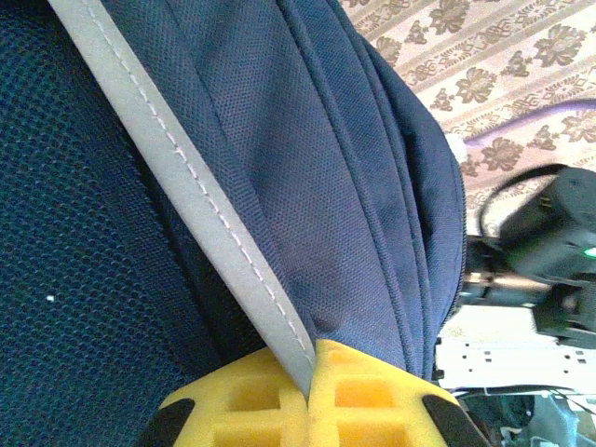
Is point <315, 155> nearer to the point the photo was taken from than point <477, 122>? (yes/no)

Yes.

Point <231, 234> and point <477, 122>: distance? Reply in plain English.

distance from point <231, 234> to point <477, 122> is roughly 757 millimetres

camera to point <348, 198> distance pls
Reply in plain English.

The camera sees point <348, 198> at a depth of 103 millimetres.

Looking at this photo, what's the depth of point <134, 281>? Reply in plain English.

The distance between the camera and point <134, 281> comes out to 78 millimetres.

